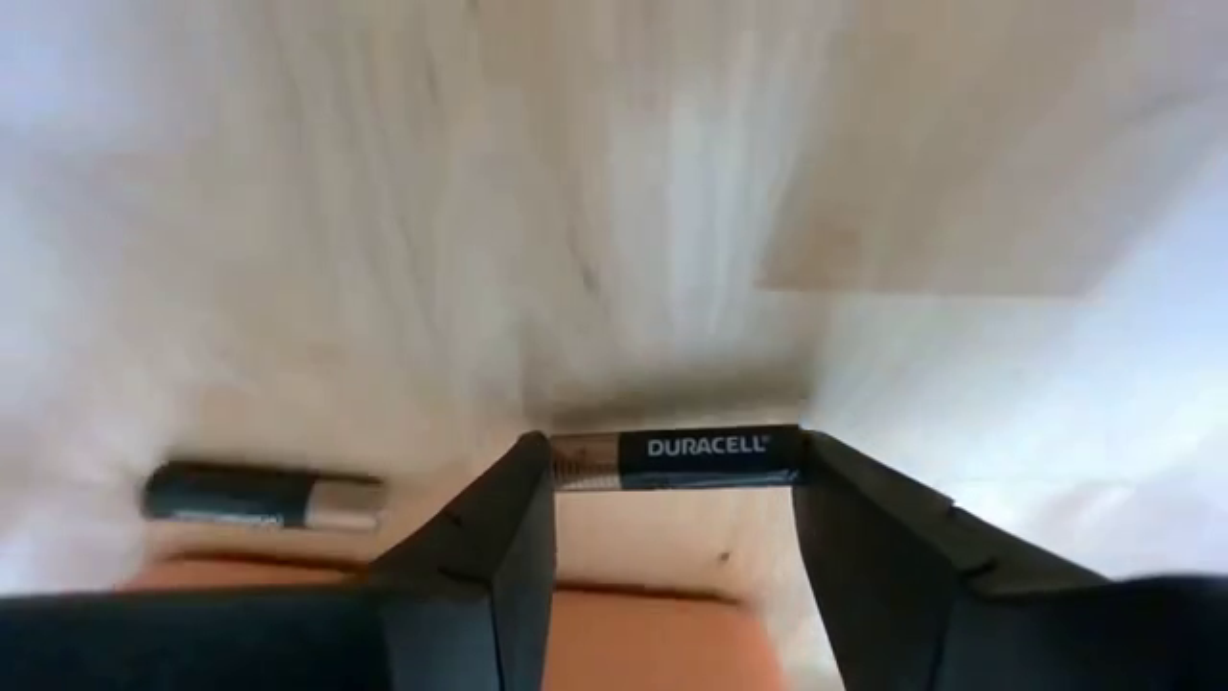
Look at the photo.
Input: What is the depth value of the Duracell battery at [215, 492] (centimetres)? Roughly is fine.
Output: 11 cm
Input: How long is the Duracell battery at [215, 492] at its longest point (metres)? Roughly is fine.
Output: 0.04 m
